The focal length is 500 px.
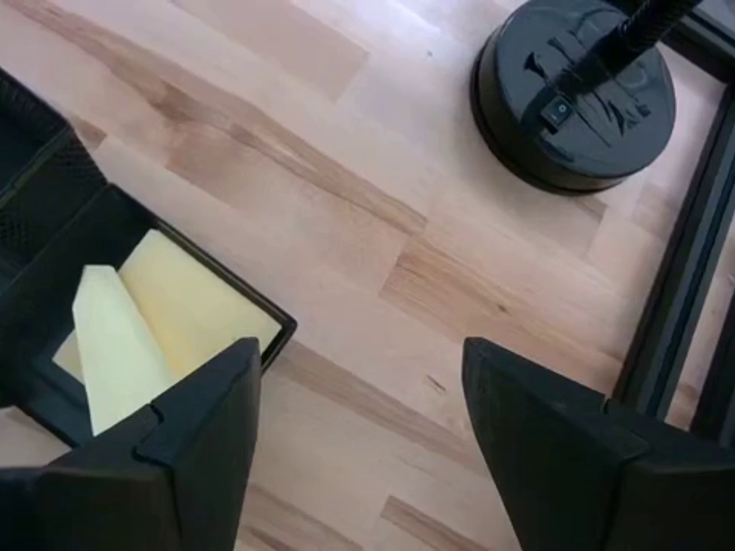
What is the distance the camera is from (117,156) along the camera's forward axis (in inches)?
10.14

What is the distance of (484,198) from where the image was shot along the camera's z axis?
312mm

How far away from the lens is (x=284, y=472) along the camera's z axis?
250 millimetres

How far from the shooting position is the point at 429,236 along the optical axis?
0.975ft

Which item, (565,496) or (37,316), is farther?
(37,316)

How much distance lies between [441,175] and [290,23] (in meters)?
0.131

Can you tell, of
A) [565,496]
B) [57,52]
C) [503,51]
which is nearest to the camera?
[565,496]

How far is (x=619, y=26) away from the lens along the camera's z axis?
1.029ft

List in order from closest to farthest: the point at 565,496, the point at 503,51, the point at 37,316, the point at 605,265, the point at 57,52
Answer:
the point at 565,496 → the point at 37,316 → the point at 57,52 → the point at 503,51 → the point at 605,265

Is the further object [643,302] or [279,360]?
[643,302]

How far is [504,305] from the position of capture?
301 millimetres

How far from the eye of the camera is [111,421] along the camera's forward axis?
0.187 metres

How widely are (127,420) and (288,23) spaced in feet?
0.959

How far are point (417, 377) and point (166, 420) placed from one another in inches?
8.75

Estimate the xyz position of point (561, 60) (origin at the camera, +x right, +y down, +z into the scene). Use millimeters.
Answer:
(116, -130, 309)

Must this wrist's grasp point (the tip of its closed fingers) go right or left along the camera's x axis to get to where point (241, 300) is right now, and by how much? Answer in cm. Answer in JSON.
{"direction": "left", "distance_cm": 6.1}

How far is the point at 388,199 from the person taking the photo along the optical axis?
29.5 centimetres

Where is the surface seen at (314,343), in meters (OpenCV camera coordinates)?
(-0.029, 0.036, 0.267)

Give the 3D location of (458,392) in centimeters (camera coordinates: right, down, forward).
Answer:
(5.0, 6.5, 28.3)

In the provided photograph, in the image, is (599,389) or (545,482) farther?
(599,389)

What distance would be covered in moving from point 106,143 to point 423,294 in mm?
193

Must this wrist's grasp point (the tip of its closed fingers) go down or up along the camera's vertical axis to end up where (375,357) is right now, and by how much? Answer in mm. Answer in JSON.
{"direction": "down", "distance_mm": 27}

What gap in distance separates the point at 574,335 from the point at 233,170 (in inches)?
8.76

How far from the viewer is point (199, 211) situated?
0.264 meters

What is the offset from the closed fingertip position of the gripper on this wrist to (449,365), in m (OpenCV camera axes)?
(0.044, 0.032, 0.175)

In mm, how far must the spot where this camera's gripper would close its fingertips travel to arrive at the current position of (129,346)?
137

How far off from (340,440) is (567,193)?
20.7 centimetres
